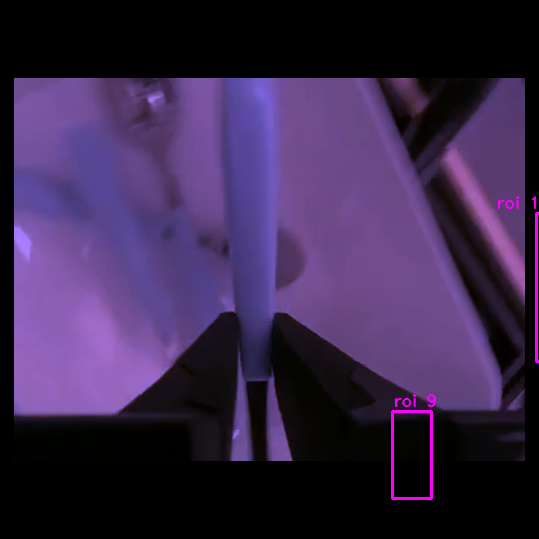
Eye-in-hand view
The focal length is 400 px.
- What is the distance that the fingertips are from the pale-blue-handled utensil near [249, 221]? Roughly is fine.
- approx. 4 cm
